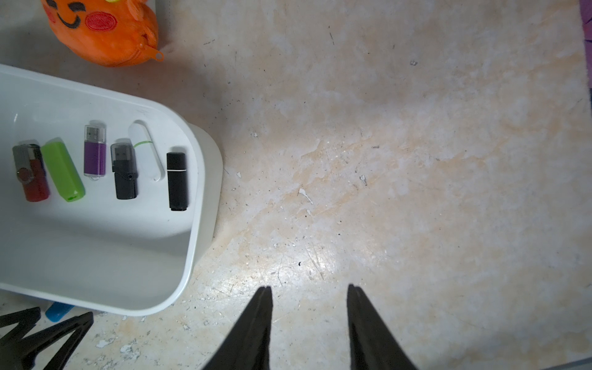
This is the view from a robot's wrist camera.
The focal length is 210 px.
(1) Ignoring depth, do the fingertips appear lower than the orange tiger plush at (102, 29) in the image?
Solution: Yes.
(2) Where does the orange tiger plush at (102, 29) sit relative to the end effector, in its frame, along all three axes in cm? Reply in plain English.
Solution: Approximately 15.8 centimetres to the left, 11.6 centimetres up and 13.3 centimetres forward.
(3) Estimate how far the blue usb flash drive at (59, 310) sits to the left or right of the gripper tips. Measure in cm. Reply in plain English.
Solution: 26.5 centimetres to the left to line up with the blue usb flash drive at (59, 310).
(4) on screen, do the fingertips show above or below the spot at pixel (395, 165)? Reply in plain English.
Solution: In the shot, the fingertips are below the spot at pixel (395, 165).
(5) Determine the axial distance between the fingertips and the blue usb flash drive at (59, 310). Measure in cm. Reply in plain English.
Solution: Roughly 8.0 centimetres ahead of the tips.
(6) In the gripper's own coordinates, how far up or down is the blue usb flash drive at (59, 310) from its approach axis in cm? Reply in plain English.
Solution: Estimate: 13.1 centimetres down.
